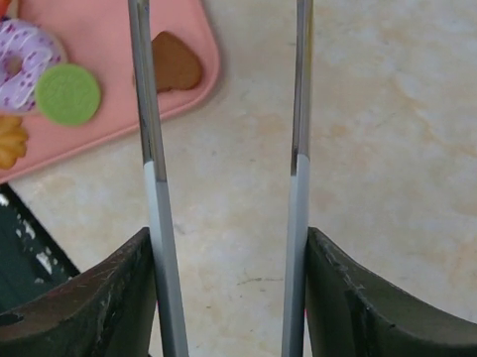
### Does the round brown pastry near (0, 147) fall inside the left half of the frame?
yes

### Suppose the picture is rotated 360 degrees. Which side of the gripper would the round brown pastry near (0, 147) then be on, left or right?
left

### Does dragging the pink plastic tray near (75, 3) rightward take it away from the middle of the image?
no

